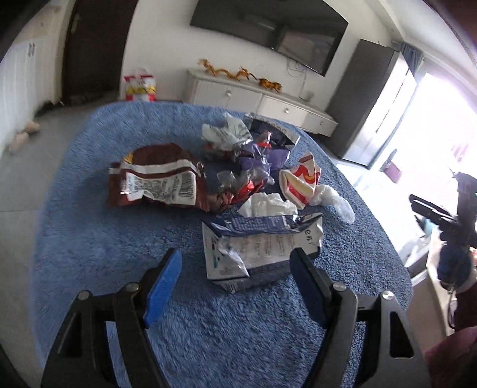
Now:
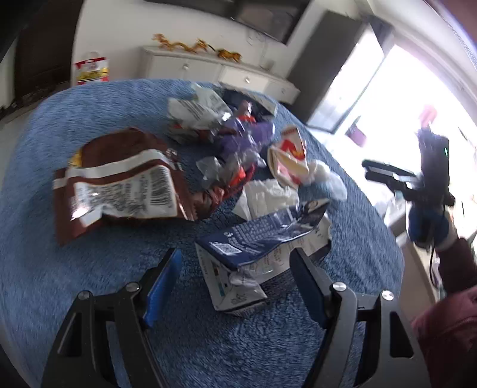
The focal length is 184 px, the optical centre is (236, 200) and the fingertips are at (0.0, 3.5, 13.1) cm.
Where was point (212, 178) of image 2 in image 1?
[226, 186]
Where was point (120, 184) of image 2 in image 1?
[159, 180]
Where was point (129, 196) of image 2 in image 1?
[164, 189]
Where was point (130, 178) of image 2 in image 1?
[167, 177]
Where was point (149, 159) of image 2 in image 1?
[182, 166]
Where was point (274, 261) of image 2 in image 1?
[264, 254]
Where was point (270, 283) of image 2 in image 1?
[257, 270]
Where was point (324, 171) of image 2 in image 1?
[331, 194]
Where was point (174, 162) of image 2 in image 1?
[201, 171]
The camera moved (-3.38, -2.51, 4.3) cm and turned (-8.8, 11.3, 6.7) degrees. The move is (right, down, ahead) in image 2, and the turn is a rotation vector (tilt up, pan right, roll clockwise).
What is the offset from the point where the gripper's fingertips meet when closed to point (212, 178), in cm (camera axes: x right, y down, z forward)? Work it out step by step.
Match in image 1: (226, 186)
Lens distortion: small
Without the rotation = (226, 186) rotated by (8.8, -11.3, -6.7) degrees = (185, 160)
Parallax in x = 185 - 212 = -27 px
Pixels from centre = 185 - 236 = -51 px
Depth = (focal length × move right - pixels from centre × move ahead) / parallax = (184 × (-3.38) - (-51) × 4.3) / (-27) = (-621.92 - (-219.3)) / (-27) = -402.62 / (-27) = 14.9 cm
Right of the camera = (x - centre x) × depth / focal length = (212 - 236) × 14.9 / 184 = -1.9 cm
Down from the camera = (y - centre y) × depth / focal length = (178 - 200) × 14.9 / 184 = -1.8 cm
From the fingertips = (right, down, depth) - fingertips = (-1.9, -1.8, 14.9) - (0.0, 3.5, 13.1) = (-1.9, -5.3, 1.8) cm
Between the fingers? no
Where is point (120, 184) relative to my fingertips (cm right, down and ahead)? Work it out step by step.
Match in image 1: (159, 180)
Lens distortion: large, but it has little effect on this depth
Without the rotation = (159, 180) rotated by (8.8, -11.3, -6.7) degrees = (105, 160)
Parallax in y = 160 - 184 = -24 px
Pixels from centre = 160 - 200 = -40 px
Depth = (focal length × move down - pixels from centre × move ahead) / parallax = (184 × (-2.51) - (-40) × 4.3) / (-24) = (-461.84 - (-172)) / (-24) = -289.84 / (-24) = 12.1 cm
Right of the camera ≈ -8.9 cm
Down from the camera ≈ -1.3 cm
From the fingertips = (right, down, depth) - fingertips = (-8.9, -1.3, 12.1) - (0.0, 3.5, 13.1) = (-8.9, -4.8, -1.0) cm
Between the fingers? no
